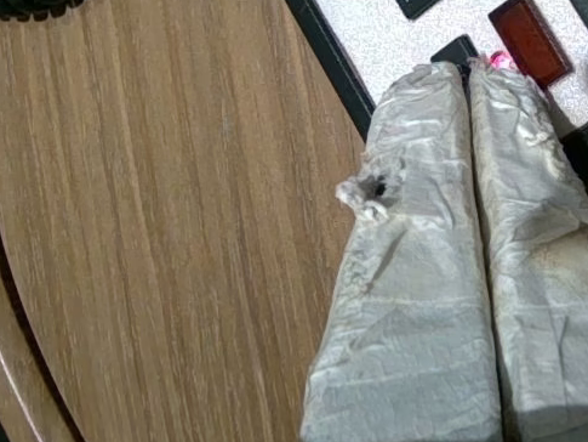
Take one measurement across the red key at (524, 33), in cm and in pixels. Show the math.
True size ≈ 1.5 cm
Endpoints: (506, 2), (554, 82)
Apparent size = √((554 − 506)² + (82 − 2)²) = 93 px
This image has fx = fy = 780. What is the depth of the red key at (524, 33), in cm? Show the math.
Depth = focal length × true size ÷ apparent size = 780 × 1.5 ÷ 93 = 12.6 cm
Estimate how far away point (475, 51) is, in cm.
12.7
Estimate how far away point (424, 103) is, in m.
0.111
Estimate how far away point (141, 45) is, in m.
0.199
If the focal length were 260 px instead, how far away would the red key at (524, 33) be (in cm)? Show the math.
Depth = focal length × true size ÷ apparent size = 260 × 1.5 ÷ 93 = 4.2 cm
